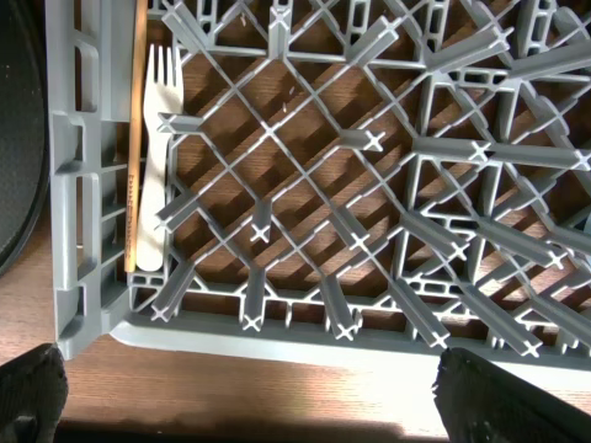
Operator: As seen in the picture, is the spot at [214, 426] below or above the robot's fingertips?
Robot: Below.
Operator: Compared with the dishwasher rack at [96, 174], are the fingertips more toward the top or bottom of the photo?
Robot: Bottom.
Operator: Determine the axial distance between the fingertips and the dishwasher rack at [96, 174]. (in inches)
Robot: 5.9in.
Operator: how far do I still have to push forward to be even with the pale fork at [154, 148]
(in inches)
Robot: 7.9in.
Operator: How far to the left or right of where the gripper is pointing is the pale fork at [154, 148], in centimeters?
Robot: 6.9cm left.
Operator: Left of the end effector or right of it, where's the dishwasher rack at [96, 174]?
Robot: Left.
